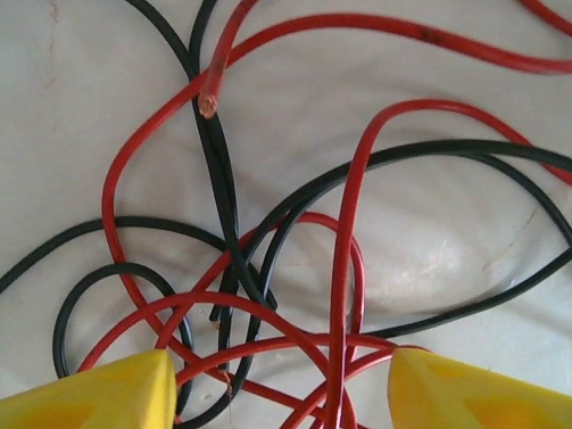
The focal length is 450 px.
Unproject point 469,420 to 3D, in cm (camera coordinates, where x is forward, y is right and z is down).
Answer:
(6.5, 2.6, 3.0)

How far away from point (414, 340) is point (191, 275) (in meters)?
0.08

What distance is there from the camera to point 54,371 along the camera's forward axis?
5.32 inches

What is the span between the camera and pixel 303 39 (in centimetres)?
12.4

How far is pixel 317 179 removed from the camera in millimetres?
130

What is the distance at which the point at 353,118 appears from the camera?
0.13 metres

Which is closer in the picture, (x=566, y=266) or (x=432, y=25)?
(x=432, y=25)

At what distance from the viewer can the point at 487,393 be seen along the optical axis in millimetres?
73

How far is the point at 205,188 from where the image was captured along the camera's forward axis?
0.13 meters

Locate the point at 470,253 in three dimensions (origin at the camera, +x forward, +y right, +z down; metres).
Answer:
(0.147, 0.060, 0.013)

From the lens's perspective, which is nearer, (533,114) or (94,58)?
(94,58)

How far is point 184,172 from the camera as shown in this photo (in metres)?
0.13

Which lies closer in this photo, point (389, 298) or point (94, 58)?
point (94, 58)

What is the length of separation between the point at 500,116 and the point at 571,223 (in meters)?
0.05

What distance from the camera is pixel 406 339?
0.15 m

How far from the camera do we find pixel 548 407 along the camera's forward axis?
6.8 centimetres

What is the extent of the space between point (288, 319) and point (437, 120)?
0.08m

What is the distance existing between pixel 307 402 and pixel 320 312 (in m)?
0.03

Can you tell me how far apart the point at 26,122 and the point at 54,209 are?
0.082 feet

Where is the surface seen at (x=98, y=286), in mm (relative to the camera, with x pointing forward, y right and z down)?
(131, -56, 21)

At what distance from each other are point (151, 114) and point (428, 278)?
0.326 ft
